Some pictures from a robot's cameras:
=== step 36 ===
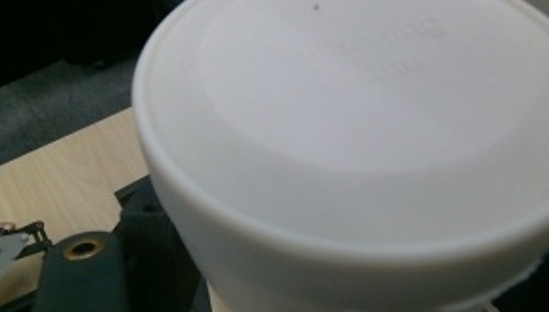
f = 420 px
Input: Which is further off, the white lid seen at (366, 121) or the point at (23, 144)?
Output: the point at (23, 144)
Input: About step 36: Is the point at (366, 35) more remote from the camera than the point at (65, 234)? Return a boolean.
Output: false
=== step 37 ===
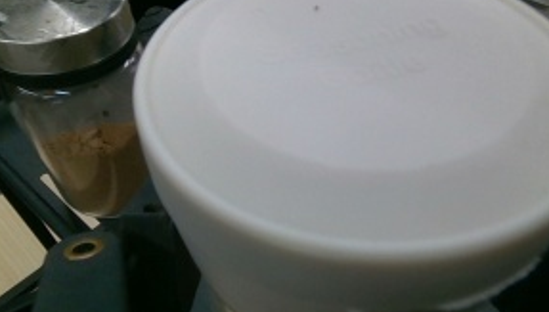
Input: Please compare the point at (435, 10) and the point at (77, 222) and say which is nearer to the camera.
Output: the point at (435, 10)
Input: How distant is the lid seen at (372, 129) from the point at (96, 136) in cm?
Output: ~16.3 centimetres
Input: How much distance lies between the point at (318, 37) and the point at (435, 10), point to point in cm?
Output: ~2.2 centimetres
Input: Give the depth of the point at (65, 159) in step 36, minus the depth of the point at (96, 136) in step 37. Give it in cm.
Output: 39.0 centimetres
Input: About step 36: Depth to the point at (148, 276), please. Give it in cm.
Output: ~7.7 centimetres
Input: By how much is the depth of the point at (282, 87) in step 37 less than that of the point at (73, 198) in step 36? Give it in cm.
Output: 47.9 centimetres
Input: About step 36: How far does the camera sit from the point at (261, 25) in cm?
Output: ~7.0 centimetres
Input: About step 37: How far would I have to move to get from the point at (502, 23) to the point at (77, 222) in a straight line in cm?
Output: ~22.1 centimetres
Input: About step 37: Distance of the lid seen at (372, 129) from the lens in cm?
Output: ~5.6 centimetres
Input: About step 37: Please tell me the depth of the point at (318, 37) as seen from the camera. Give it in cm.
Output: ~6.7 centimetres
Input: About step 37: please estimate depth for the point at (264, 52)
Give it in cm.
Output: ~6.5 centimetres
